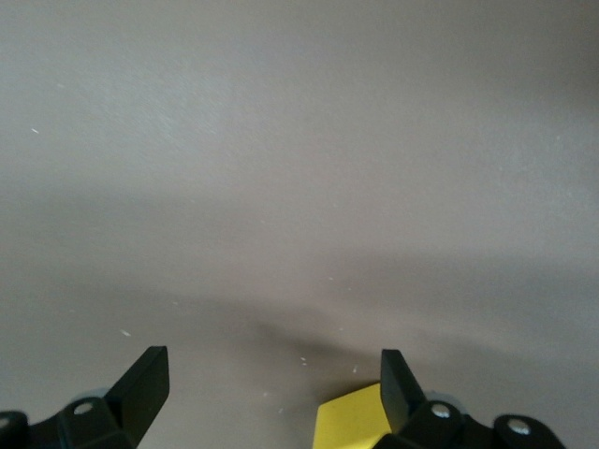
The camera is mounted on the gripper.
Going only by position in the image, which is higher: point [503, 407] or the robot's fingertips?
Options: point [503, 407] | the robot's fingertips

the robot's fingertips

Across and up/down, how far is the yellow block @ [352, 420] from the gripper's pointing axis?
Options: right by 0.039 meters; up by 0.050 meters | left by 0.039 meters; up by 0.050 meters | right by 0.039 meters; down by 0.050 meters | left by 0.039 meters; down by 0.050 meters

right by 0.039 meters; down by 0.050 meters

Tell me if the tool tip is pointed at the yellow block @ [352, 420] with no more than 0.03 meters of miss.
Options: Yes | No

No

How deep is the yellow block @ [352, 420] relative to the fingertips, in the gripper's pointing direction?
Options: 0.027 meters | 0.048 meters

0.027 meters

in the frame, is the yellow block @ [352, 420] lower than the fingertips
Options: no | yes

yes

